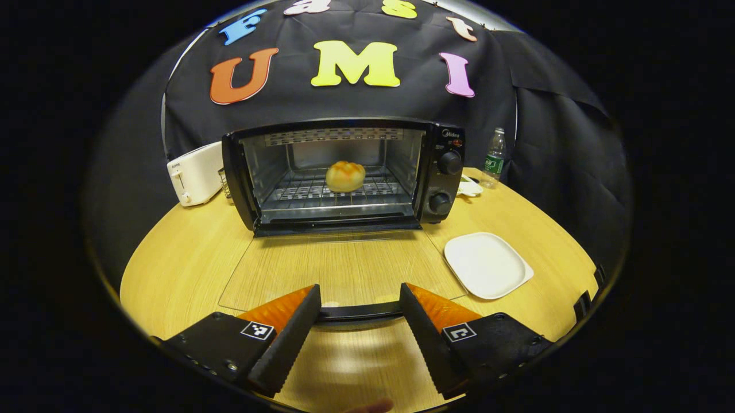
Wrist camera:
what depth is the black electric oven at (448, 166) at
In cm, please. Just the number.
21.6
Would you say the spot at (261, 260) sits under 10 cm away from the camera? (yes/no)
no
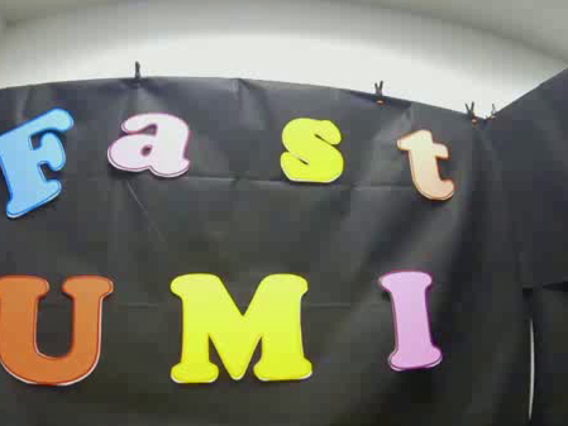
what depth is the spot at (402, 71) at
In cm, please. Just the number.
148.4
Would you say the spot at (10, 63) sits under 50 cm away from the camera? (yes/no)
no
